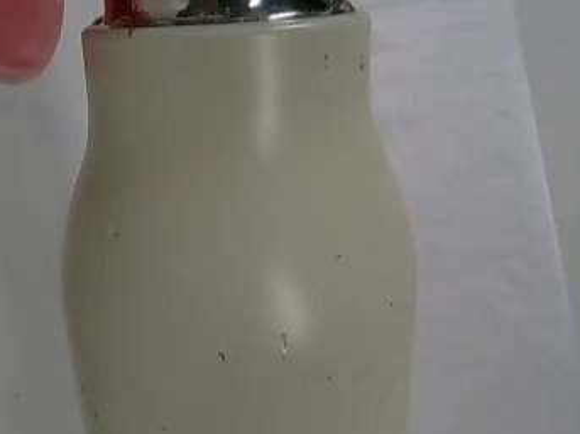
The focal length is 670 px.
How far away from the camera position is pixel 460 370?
20.02 inches

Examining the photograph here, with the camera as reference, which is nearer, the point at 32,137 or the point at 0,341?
the point at 0,341

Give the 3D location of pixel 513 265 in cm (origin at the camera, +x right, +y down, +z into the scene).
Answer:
(17.3, 3.9, 53.7)

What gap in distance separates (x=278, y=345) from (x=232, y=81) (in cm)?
4.3

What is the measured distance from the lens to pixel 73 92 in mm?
365

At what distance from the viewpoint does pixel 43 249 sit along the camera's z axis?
0.30 m

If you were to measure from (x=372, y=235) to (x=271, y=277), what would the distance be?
0.02 m

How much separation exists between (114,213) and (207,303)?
22 mm

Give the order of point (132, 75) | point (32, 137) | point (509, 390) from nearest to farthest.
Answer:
point (132, 75), point (32, 137), point (509, 390)

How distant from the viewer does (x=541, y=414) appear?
49.3 cm

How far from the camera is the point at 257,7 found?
10.4 centimetres

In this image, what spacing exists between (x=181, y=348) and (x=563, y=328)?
470 millimetres

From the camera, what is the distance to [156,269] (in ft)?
0.36

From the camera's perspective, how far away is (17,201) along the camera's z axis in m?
0.28

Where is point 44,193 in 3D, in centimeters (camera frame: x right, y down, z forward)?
(-11.7, -1.2, 31.0)

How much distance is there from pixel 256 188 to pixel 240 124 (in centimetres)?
1.0

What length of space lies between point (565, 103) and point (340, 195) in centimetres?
53.2

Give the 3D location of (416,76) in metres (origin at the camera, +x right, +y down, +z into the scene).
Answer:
(0.108, -0.120, 0.604)

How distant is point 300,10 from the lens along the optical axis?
10.6 cm

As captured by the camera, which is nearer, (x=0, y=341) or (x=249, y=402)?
(x=249, y=402)

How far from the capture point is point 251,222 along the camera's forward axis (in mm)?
107

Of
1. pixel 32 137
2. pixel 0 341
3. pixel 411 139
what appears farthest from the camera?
pixel 411 139

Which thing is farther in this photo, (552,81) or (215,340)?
(552,81)
